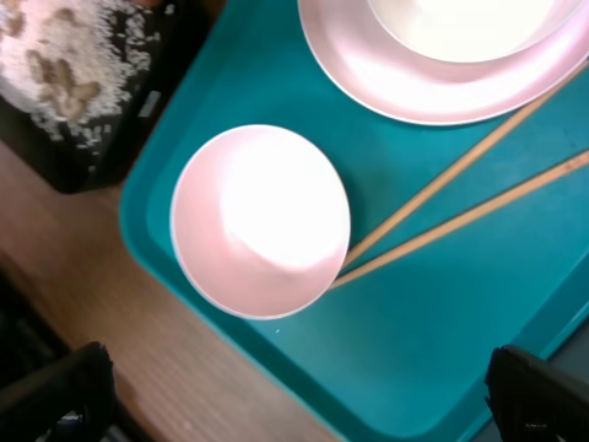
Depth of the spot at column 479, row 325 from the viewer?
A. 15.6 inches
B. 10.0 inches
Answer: B. 10.0 inches
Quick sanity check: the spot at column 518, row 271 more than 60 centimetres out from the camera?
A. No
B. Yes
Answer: A. No
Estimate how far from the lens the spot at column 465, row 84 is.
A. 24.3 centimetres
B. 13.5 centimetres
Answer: A. 24.3 centimetres
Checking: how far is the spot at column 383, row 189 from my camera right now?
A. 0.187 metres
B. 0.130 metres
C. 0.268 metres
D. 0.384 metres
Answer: C. 0.268 metres
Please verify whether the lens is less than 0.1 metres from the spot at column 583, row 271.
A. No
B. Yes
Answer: A. No
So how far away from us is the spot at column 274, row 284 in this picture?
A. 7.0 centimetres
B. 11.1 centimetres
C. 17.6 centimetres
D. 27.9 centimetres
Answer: D. 27.9 centimetres
